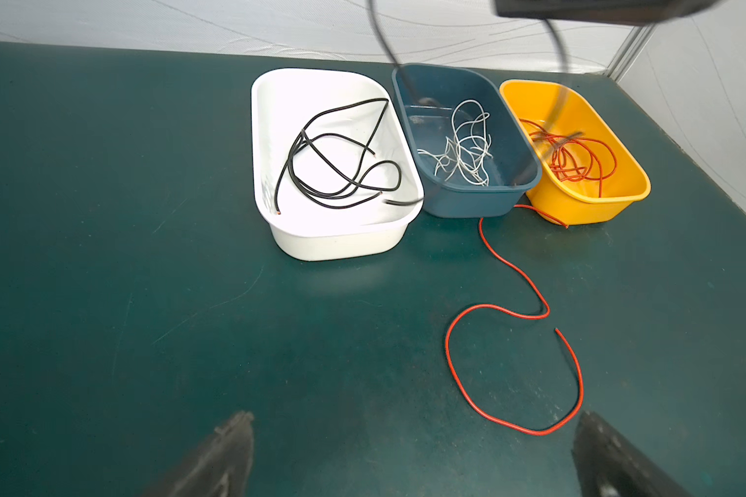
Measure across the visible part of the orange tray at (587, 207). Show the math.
Actual span: about 25.5 cm
Opposite edges: (502, 83), (612, 218)
Apparent span = sqrt((612 - 502)^2 + (218 - 83)^2) = 174 px
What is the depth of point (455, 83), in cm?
52.1
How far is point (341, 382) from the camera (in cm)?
29.0
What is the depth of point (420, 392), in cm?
30.0
